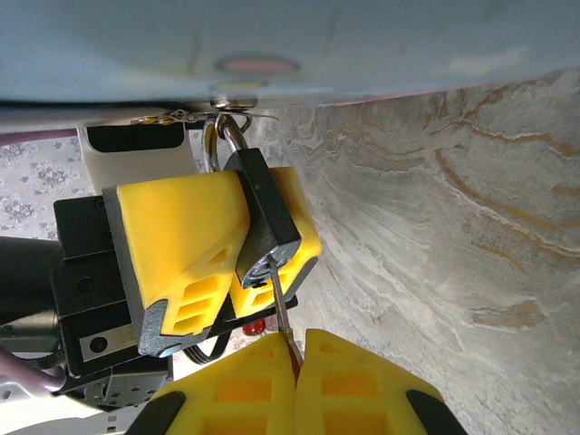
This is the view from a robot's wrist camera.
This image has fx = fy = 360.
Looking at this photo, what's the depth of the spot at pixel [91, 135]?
15.2 centimetres
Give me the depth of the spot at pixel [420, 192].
12.0 centimetres
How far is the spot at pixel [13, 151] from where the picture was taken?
65.7 centimetres
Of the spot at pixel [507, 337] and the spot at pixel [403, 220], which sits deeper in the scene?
the spot at pixel [403, 220]
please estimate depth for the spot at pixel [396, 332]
14.9 centimetres
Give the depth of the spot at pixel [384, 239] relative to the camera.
15.0 centimetres
